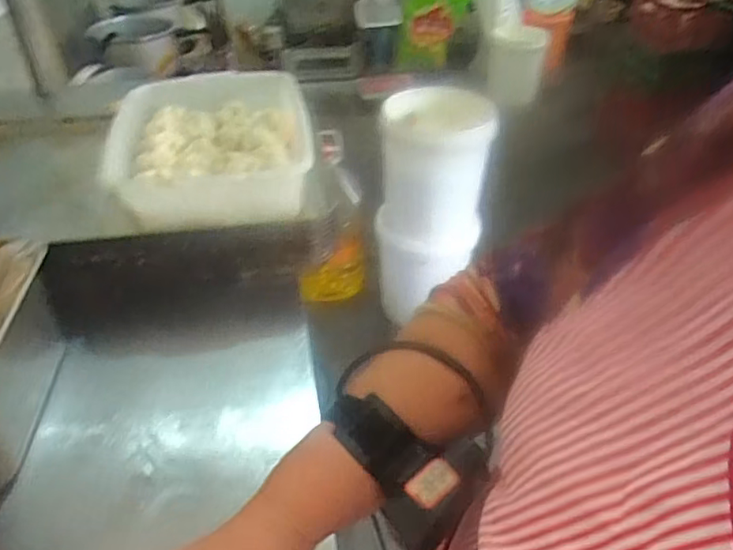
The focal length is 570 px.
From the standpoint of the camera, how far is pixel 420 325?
0.381 metres

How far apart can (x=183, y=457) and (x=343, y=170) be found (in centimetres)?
117.0

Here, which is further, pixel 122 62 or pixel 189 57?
pixel 189 57

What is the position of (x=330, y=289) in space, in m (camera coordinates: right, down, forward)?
(-0.123, 0.050, 1.955)

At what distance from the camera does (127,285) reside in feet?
2.513

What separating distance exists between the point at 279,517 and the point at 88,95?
1.341 m

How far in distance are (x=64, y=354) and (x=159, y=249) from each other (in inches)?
6.57

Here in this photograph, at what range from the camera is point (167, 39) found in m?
2.252

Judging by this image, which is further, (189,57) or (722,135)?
(189,57)

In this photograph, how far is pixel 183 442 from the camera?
0.716 meters

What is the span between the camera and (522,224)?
134.4cm

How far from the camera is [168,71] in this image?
250.3 cm

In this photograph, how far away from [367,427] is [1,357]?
0.516 m

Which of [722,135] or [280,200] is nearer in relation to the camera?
[722,135]

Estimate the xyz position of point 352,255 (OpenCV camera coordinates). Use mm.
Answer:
(-46, -64, 1892)

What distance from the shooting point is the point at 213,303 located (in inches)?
32.76

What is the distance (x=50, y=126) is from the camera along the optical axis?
1.017 m

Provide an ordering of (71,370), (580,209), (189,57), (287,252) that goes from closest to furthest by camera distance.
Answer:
(580,209)
(71,370)
(287,252)
(189,57)

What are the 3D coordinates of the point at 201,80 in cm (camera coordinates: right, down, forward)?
(-27.7, -32.6, 95.8)

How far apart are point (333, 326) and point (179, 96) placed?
1.197 meters

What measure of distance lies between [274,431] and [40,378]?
284 millimetres

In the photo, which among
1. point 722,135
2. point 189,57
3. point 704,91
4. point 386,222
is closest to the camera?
point 722,135

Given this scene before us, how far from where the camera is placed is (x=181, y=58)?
8.096ft
